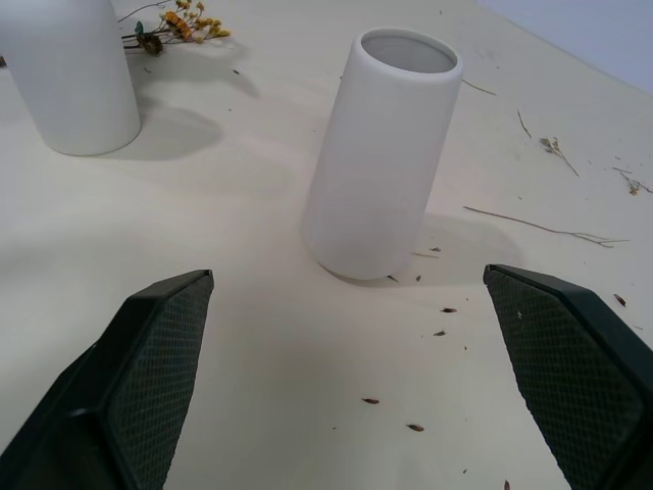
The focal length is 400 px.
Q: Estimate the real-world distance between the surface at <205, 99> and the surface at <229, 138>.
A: roughly 2.4 inches
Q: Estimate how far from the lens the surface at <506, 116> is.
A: roughly 18.2 inches
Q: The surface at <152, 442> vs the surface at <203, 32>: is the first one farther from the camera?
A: no
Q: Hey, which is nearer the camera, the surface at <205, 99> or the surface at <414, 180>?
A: the surface at <414, 180>
